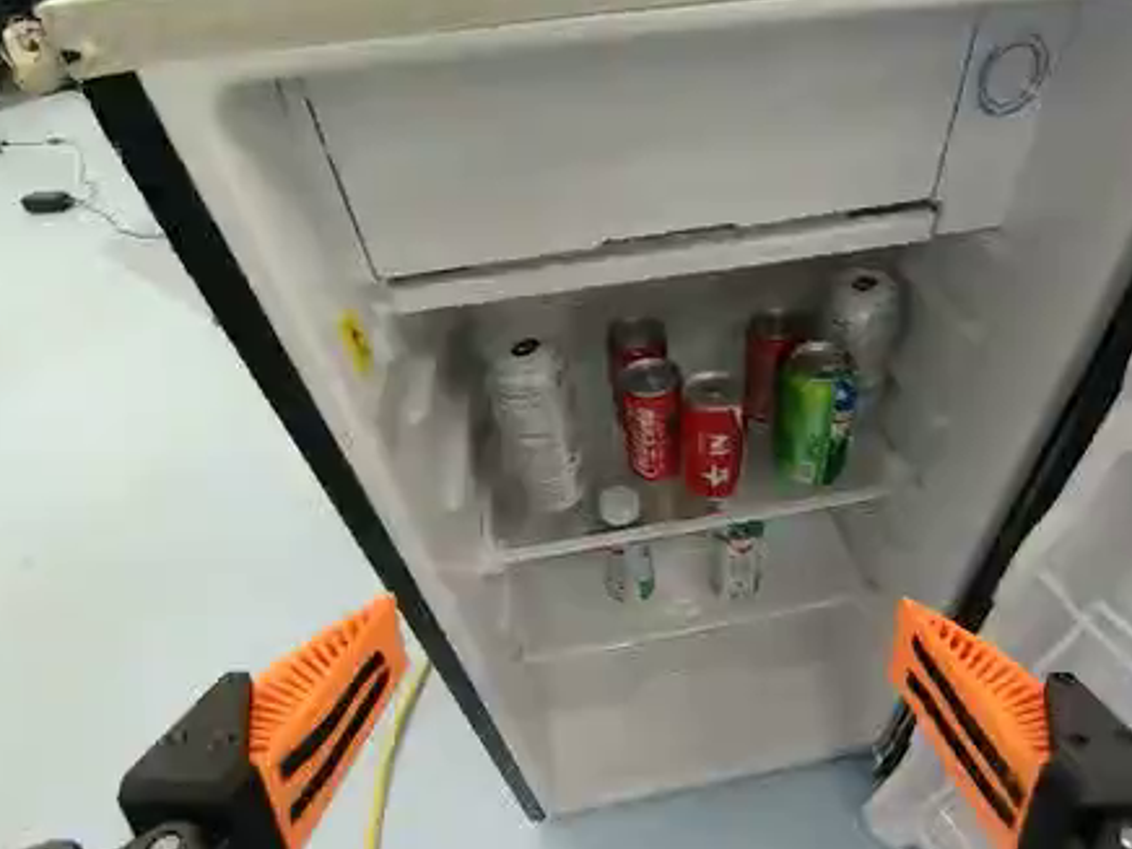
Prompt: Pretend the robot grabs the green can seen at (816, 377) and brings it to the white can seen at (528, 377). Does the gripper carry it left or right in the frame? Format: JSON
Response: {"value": "left"}

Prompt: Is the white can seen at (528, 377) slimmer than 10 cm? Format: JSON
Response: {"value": true}

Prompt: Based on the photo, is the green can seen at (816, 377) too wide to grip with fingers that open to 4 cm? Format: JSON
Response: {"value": true}

